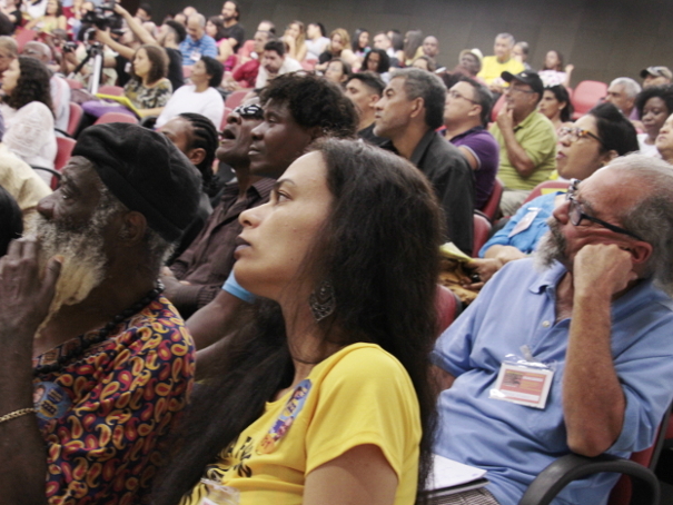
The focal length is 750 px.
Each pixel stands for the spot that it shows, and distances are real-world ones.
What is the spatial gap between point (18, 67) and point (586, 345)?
4.43m

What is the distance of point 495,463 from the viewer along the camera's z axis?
5.73ft

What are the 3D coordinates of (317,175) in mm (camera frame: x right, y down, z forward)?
(-30, -124, 1200)

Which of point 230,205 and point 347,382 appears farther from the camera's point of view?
point 230,205

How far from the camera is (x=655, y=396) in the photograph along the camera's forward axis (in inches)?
65.8

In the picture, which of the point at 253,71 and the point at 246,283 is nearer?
the point at 246,283

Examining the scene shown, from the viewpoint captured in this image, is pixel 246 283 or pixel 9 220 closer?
pixel 246 283

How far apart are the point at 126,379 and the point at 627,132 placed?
2.82 metres

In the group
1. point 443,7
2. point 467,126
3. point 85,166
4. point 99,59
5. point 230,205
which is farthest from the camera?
point 443,7

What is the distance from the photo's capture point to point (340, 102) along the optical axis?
261 cm

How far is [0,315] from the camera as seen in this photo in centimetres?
130

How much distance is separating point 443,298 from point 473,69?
754 centimetres

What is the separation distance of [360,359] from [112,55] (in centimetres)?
905

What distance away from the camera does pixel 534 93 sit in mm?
5359

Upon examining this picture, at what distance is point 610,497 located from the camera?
1825 mm

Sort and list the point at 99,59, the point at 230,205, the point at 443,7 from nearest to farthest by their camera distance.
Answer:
the point at 230,205, the point at 99,59, the point at 443,7

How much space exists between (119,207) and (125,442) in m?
0.45

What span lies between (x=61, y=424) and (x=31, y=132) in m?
3.62

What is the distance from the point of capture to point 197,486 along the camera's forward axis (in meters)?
1.21

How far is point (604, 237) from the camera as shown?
1.87 meters

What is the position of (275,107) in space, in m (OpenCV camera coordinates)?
(-0.21, -0.51, 2.62)

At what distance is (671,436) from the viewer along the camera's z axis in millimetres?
2082

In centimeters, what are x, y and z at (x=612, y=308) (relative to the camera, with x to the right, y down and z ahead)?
(67, 14, 182)
